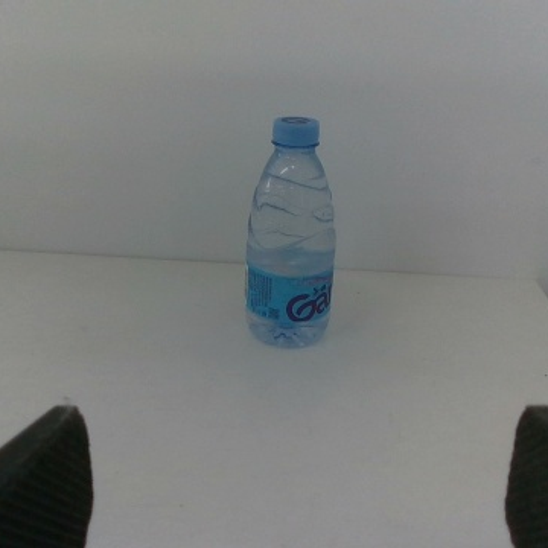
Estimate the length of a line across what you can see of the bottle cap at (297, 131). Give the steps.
Physical size: about 3.1 cm
Endpoints: (273, 131), (318, 131)
Size in pixels = 318 - 273 = 45 px
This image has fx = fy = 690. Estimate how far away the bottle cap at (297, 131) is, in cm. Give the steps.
Depth = focal length * physical size / size in pixels = 690 * 3.1 / 45 = 47.5 cm
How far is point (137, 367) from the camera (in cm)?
48.5
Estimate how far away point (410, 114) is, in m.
0.586
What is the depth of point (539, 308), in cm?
59.5
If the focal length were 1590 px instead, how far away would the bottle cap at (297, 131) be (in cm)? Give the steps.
Depth = focal length * physical size / size in pixels = 1590 * 3.1 / 45 = 109.5 cm
